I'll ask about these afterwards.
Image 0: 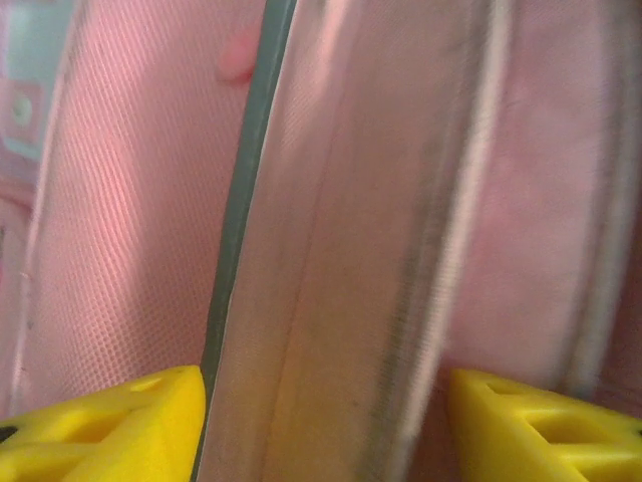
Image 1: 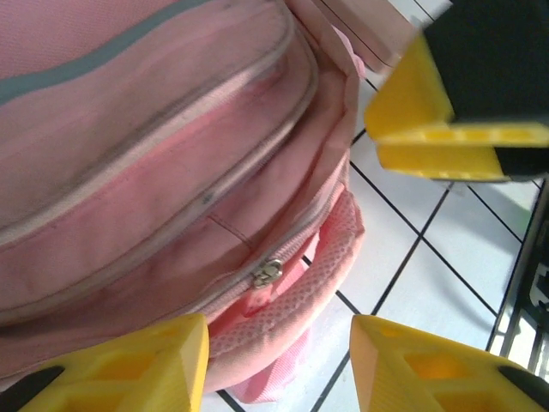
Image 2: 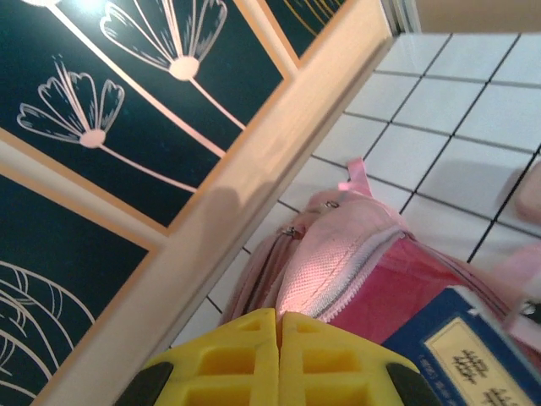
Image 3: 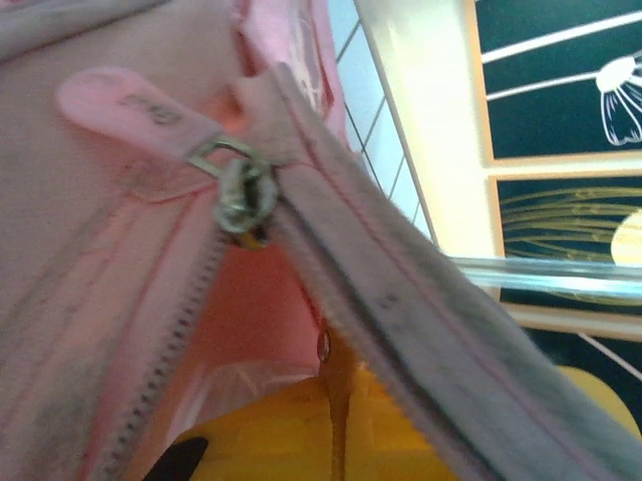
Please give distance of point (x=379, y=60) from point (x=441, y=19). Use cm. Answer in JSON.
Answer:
{"answer_cm": 8.3}
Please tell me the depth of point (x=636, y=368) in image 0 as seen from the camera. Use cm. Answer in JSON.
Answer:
{"answer_cm": 7.3}
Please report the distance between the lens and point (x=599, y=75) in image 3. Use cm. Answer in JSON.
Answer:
{"answer_cm": 44.3}
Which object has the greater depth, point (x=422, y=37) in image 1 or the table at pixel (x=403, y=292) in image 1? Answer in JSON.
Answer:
{"answer": "table at pixel (x=403, y=292) in image 1"}
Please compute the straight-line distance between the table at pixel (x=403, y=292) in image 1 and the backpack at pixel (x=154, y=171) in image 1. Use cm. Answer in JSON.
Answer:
{"answer_cm": 21.0}
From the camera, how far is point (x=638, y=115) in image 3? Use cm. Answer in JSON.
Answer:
{"answer_cm": 46.5}
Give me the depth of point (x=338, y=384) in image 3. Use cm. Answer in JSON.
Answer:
{"answer_cm": 8.1}
